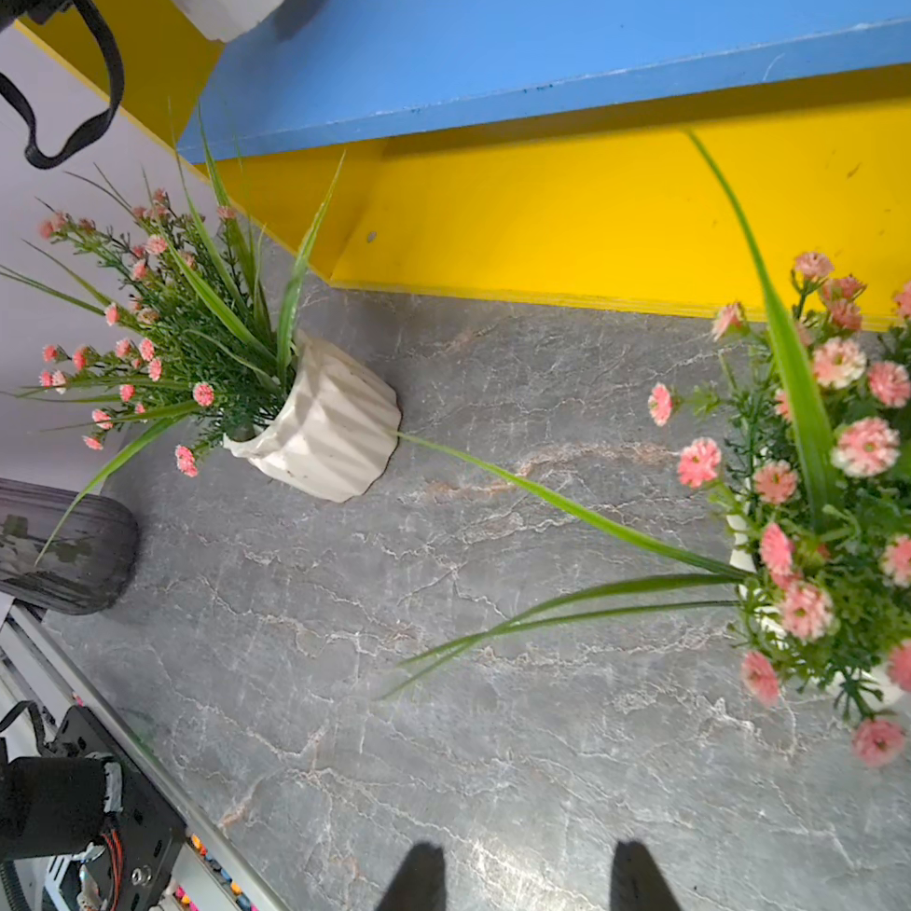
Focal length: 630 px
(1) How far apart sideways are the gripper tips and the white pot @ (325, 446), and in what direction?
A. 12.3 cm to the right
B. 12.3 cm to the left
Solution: B
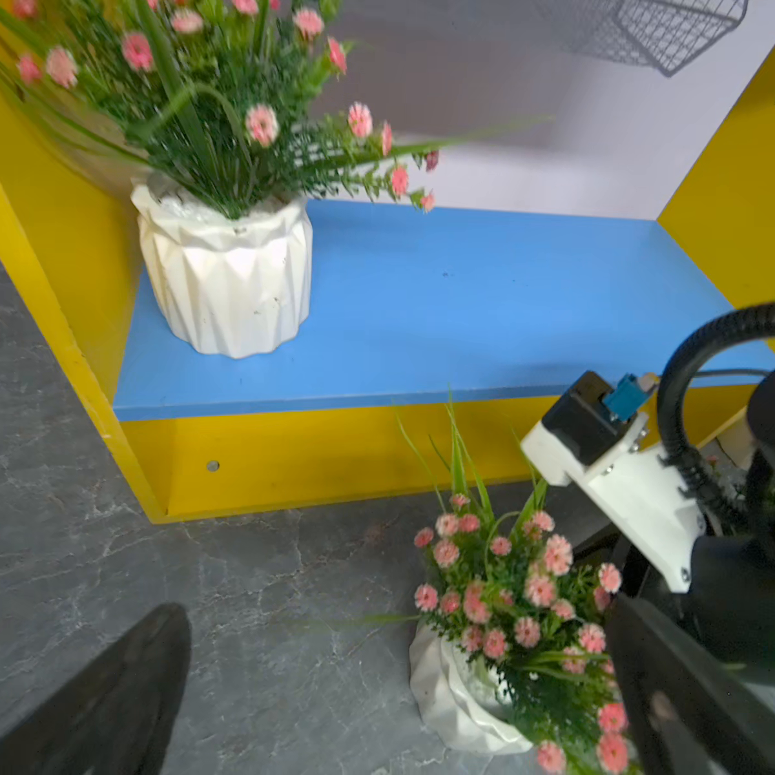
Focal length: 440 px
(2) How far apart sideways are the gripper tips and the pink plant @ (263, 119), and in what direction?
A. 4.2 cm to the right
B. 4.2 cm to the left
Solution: B
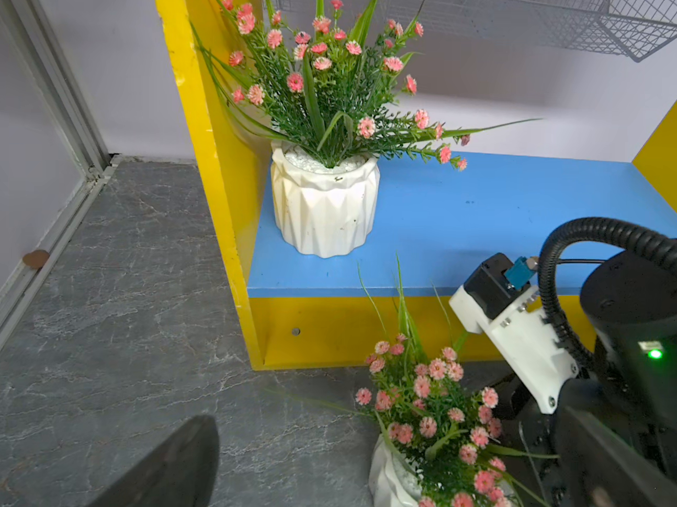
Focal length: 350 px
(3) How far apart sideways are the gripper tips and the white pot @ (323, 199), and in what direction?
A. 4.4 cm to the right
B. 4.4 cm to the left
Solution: B
